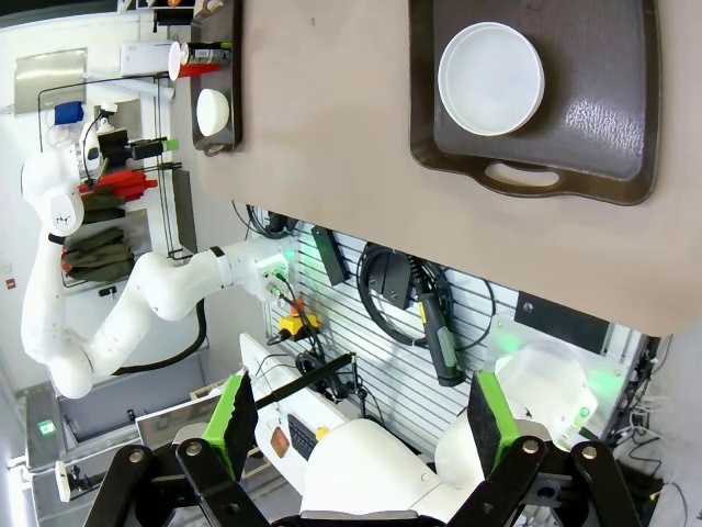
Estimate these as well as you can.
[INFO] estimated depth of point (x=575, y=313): 0.51 metres
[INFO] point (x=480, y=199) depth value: 0.44 metres
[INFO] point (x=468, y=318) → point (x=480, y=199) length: 0.30 metres
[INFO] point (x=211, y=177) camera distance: 1.03 metres
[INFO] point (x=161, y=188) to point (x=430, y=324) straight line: 4.03 metres
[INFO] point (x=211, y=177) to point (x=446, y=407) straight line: 0.84 metres
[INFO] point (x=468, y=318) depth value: 0.68 metres
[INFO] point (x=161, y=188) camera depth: 3.91 metres
